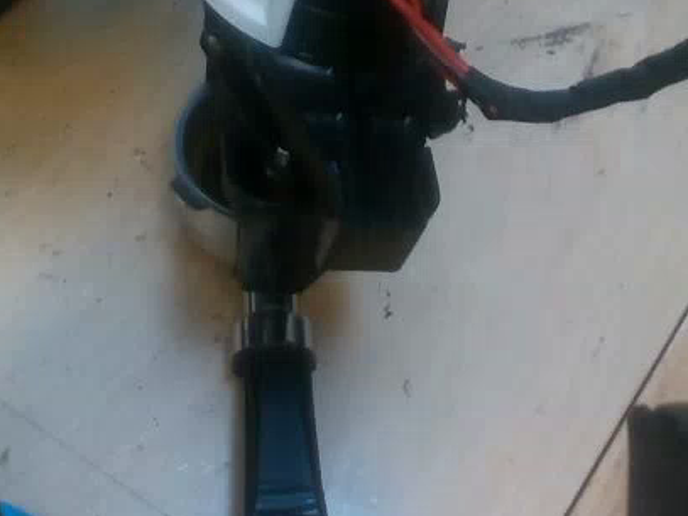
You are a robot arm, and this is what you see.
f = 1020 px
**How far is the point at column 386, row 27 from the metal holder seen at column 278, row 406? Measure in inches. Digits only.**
5

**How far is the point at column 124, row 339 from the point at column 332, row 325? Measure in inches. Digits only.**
3

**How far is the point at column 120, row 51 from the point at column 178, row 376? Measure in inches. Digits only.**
5

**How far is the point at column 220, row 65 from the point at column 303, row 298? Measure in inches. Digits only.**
4

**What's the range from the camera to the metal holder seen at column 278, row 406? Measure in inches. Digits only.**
12

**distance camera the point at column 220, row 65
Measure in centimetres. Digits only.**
25

